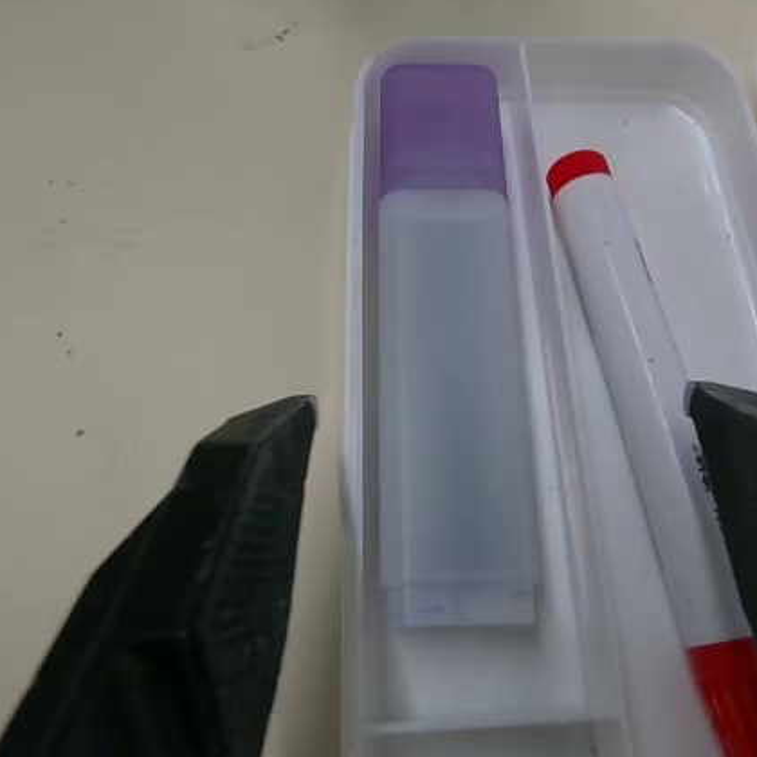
Q: I'm about to grab the short purple-capped marker at (449, 392). How wide is it in millimetres? Return JSON.
A: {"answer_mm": 26}
Q: Estimate the distance that separates the slim red-capped white marker at (642, 359) and the short purple-capped marker at (449, 392). [millimetres] Return JSON.
A: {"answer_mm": 35}
